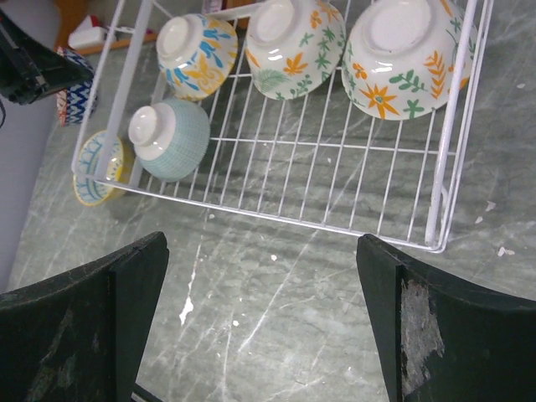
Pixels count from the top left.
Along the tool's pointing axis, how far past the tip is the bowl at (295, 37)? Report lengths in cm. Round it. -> ~24 centimetres
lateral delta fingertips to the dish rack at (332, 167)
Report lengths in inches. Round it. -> right 3 inches
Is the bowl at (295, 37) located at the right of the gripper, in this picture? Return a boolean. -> true
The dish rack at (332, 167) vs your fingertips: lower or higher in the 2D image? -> higher
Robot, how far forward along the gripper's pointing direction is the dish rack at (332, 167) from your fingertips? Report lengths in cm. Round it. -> ~18 centimetres
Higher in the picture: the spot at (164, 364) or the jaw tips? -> the jaw tips
